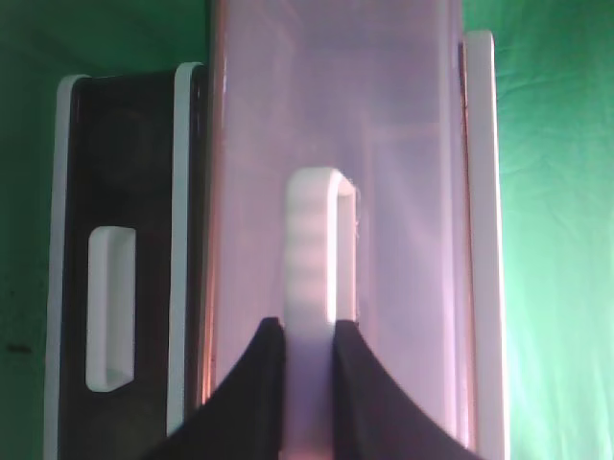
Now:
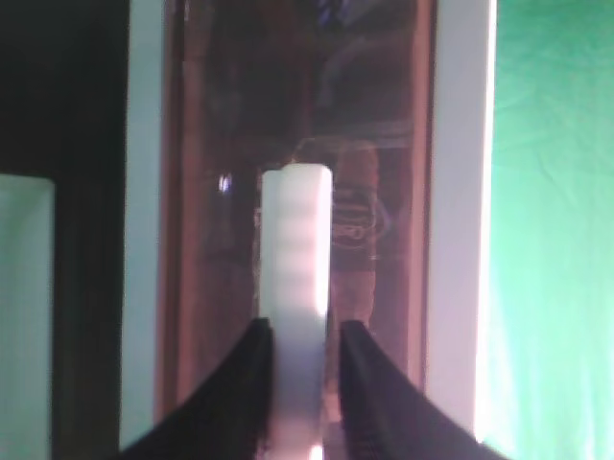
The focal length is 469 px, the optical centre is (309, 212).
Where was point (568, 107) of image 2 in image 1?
[566, 168]
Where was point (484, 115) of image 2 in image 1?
[494, 191]
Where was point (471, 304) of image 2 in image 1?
[494, 283]
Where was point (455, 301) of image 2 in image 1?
[486, 282]
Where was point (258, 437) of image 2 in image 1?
on the gripper
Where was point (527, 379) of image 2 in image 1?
[551, 371]
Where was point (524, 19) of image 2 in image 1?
[529, 108]
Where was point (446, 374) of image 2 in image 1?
[484, 318]
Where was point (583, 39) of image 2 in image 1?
[573, 120]
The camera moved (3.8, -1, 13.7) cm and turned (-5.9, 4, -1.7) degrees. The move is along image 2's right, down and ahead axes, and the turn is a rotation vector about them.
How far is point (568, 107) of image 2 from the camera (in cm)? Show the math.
In image 1: (566, 168)
Lens distortion: small
Corrected for the turn = (566, 168) rotated by (5.9, -4, 1.7) degrees = (530, 128)
Shift in x = 530 - 568 = -38 px
Pixels from centre = 530 - 309 = 221 px
Depth = (focal length · move right - pixels from centre · move ahead) / shift = (469 · 3.8 - 221 · 13.7) / (-38) = (1782.2 - 3027.7) / (-38) = -1245.5 / (-38) = 32.8 cm
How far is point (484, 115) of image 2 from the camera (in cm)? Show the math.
In image 1: (494, 191)
Lens distortion: small
Corrected for the turn = (494, 191) rotated by (5.9, -4, 1.7) degrees = (460, 148)
Shift in y = 148 - 115 = 33 px
Pixels from centre = 148 - 212 = -64 px
Depth = (focal length · move down - pixels from centre · move ahead) / shift = (469 · (-1) - (-64) · 13.7) / 33 = (-469 - (-876.8)) / 33 = 407.8 / 33 = 12.4 cm
